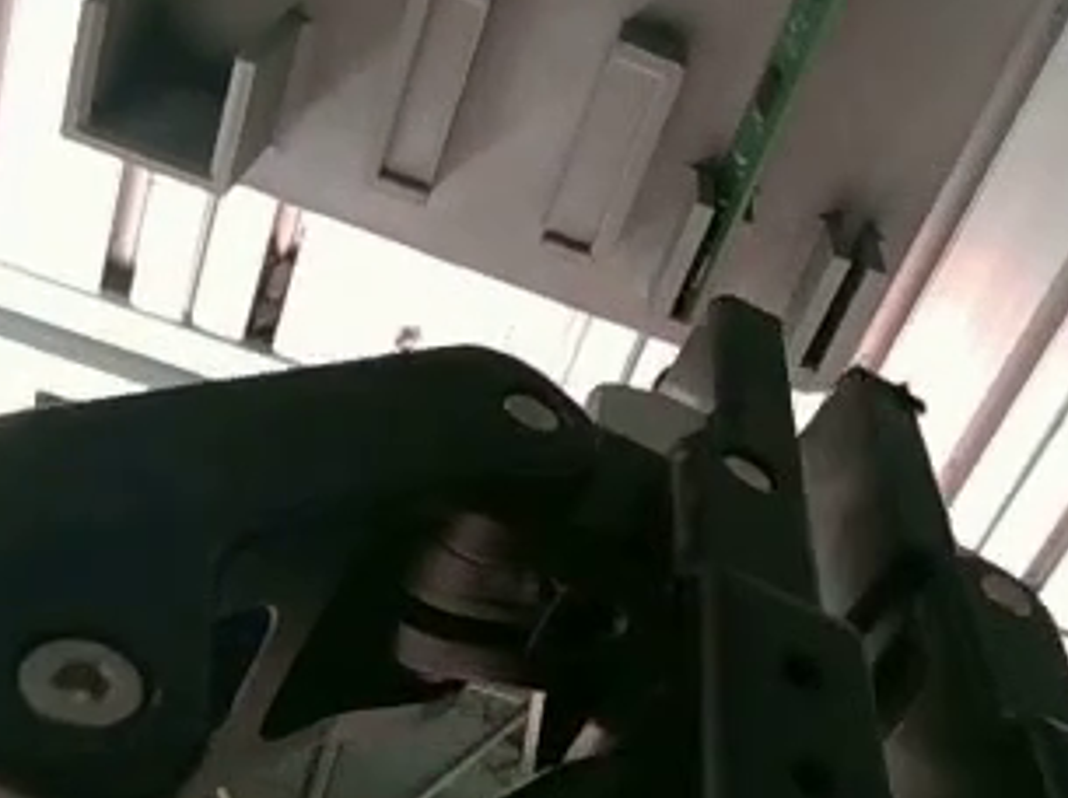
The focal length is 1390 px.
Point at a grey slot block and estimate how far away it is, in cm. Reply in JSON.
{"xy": [625, 117], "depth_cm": 33.3}
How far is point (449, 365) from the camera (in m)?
0.12
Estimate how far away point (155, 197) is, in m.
0.36
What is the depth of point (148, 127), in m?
0.32
